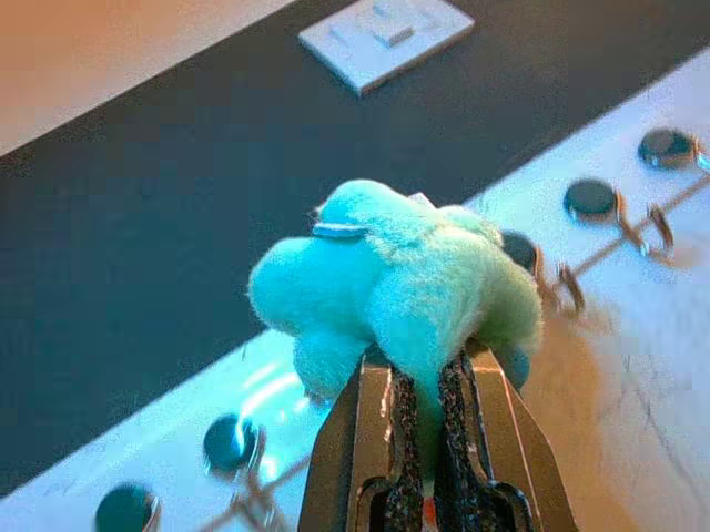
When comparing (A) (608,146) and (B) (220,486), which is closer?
(B) (220,486)

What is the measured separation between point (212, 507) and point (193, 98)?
0.855ft

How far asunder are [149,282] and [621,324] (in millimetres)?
219

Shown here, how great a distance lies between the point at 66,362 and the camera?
21.7 cm

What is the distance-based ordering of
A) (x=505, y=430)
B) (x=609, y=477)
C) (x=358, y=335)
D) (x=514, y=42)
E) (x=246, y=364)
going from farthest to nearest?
(x=514, y=42), (x=246, y=364), (x=609, y=477), (x=358, y=335), (x=505, y=430)

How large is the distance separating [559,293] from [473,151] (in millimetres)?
91

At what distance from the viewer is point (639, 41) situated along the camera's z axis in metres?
0.251

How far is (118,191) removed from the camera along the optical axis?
277mm

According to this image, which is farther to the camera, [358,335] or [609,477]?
[609,477]

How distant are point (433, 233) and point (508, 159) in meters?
0.145

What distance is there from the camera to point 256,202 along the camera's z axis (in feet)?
0.814

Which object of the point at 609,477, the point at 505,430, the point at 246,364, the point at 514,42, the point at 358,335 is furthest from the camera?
the point at 514,42

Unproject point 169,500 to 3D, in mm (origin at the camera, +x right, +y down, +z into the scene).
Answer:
(-72, 90, 169)

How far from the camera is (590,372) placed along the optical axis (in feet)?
0.541

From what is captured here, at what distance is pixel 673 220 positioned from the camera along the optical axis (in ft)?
0.621

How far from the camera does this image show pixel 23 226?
277mm

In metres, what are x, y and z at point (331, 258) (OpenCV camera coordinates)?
(-0.007, -0.001, 0.108)

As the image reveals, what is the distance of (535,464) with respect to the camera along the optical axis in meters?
0.067

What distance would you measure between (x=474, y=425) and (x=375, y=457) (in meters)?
0.017

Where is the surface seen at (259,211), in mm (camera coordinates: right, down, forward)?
(-55, -28, 244)

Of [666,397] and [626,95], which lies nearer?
[666,397]

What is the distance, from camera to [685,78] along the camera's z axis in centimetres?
22.9

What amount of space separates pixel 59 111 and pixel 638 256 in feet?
1.263
